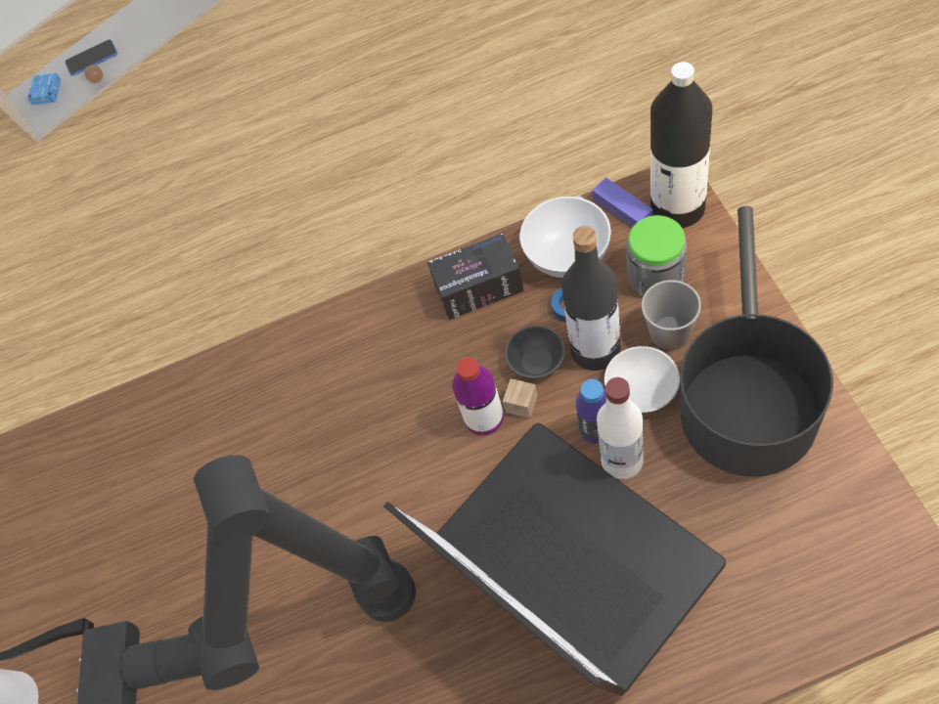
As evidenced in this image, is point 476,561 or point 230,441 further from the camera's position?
point 230,441

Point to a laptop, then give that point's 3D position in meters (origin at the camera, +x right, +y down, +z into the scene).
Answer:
(576,558), at (0.147, 0.283, 1.424)

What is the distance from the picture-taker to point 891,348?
2169 millimetres

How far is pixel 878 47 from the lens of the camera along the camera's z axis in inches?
100.71

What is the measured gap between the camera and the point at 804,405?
1490 mm

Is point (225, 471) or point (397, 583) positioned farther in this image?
point (397, 583)

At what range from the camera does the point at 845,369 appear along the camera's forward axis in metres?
2.162

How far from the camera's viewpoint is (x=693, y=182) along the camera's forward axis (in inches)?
61.98

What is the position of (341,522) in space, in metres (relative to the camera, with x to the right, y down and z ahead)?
(-0.186, 0.249, 1.517)

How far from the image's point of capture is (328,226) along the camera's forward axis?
8.372ft

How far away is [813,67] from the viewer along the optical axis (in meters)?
2.558

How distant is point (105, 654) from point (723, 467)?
32.94 inches

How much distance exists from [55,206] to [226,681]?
193.8 centimetres

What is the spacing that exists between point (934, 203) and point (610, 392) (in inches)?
54.83

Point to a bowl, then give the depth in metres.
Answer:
[557, 230], 1.693 metres

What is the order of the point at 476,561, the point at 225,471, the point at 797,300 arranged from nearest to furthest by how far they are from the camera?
the point at 225,471, the point at 476,561, the point at 797,300

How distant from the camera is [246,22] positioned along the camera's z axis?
2.948 metres

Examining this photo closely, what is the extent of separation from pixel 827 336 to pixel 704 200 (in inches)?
27.85

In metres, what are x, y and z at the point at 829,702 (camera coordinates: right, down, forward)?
(0.645, 0.627, 1.859)
